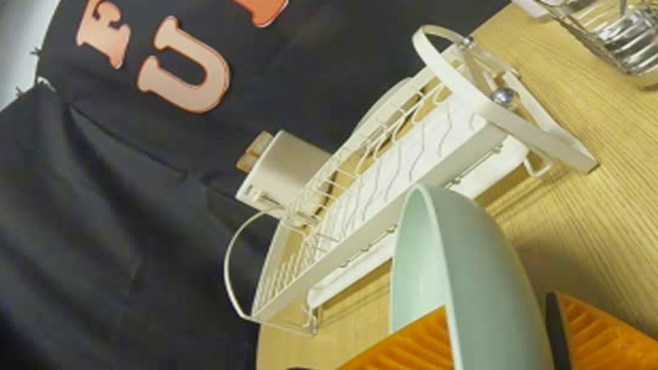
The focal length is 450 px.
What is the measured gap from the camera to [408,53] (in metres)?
0.88

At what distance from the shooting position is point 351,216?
1.927 ft

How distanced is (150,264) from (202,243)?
17.7cm

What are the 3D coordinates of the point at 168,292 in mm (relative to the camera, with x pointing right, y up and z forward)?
(-463, -264, 1084)

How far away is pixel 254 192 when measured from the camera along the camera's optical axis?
0.79 m

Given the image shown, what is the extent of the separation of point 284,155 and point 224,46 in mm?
308

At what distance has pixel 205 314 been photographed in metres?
1.10

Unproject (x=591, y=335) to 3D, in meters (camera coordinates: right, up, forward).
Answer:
(0.064, -0.038, 0.092)

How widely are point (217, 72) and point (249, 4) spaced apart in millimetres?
173

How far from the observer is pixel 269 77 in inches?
37.02

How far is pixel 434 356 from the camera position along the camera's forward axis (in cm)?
10.2

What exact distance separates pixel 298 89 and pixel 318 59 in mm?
81

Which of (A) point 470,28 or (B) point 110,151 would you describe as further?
(B) point 110,151

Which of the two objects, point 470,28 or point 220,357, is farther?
point 220,357

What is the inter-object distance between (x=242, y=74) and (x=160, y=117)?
0.26 meters

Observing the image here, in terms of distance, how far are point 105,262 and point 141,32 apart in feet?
1.93

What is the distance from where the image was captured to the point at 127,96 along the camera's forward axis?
3.254 feet

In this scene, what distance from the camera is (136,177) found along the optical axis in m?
1.10

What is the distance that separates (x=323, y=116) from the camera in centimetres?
97.7

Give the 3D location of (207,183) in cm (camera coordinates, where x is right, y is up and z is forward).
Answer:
(-32.8, 1.1, 110.8)
